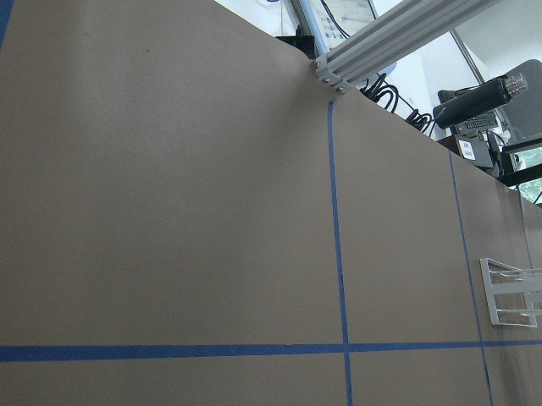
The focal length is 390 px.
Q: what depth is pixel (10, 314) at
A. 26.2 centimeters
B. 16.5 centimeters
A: A
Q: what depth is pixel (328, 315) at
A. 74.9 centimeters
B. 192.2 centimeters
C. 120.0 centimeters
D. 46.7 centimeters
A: D
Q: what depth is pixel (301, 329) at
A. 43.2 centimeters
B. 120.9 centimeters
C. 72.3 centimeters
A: A
